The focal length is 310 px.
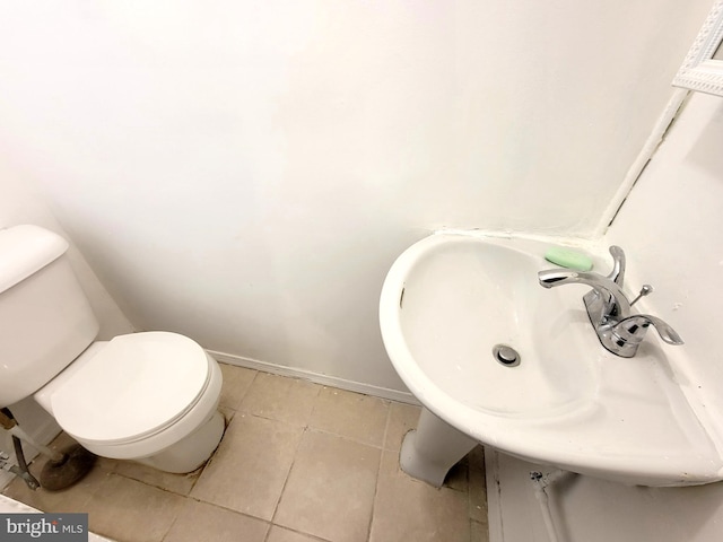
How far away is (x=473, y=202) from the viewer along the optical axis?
2.46 feet

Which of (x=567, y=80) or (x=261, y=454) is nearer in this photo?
(x=567, y=80)

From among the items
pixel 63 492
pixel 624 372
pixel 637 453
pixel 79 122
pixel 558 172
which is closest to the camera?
pixel 637 453

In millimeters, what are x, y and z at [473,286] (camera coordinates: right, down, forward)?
(272, 37, 754)

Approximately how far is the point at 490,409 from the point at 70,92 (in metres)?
1.24

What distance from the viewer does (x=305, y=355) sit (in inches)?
51.2

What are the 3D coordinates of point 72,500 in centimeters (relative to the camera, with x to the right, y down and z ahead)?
(-99, 79, 106)

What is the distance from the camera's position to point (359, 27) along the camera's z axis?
59cm

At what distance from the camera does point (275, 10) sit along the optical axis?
0.60 meters

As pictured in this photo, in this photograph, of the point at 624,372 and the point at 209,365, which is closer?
the point at 624,372

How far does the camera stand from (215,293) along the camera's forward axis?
1181mm

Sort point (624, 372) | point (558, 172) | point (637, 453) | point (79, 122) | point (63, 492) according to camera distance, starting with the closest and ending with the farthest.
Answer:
point (637, 453)
point (624, 372)
point (558, 172)
point (79, 122)
point (63, 492)

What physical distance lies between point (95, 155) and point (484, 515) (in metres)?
1.64

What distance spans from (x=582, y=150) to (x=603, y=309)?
0.32 m

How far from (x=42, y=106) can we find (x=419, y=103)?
101 centimetres

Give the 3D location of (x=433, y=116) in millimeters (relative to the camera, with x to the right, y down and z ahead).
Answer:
(151, -325, 656)

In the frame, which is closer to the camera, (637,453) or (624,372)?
(637,453)

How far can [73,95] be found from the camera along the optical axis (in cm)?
81

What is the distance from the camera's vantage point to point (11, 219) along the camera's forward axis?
985mm

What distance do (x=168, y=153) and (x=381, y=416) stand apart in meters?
1.18

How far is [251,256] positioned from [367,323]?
455 mm

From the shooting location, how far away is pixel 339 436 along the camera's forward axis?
1218 millimetres

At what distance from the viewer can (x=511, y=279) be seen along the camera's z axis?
0.75m
